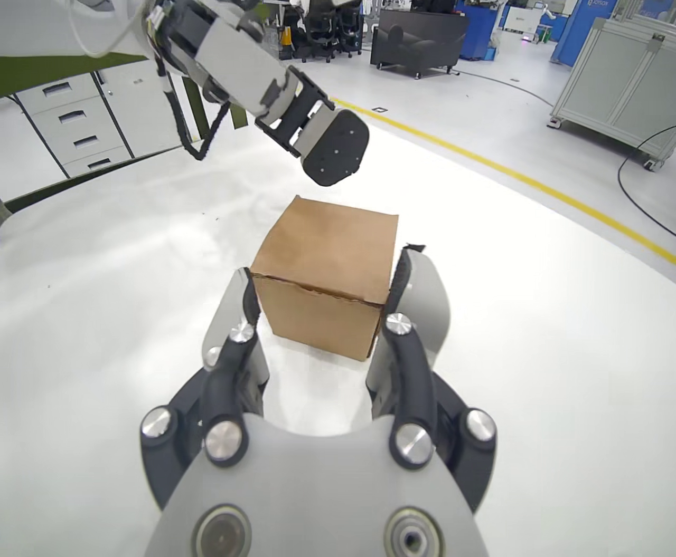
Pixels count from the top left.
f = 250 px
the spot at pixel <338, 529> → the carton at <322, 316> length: 11.3 cm.
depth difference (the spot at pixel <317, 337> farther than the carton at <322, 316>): 3.2 cm.
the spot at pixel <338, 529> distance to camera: 4.8 cm.
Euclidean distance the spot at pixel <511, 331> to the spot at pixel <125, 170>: 54.5 cm.
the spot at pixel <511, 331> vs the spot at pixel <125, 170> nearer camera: The spot at pixel <511, 331>.
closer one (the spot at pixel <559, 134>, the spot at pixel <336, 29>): The spot at pixel <559, 134>.
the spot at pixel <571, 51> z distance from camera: 369.0 cm.
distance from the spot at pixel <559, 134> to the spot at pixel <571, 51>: 383.7 cm.
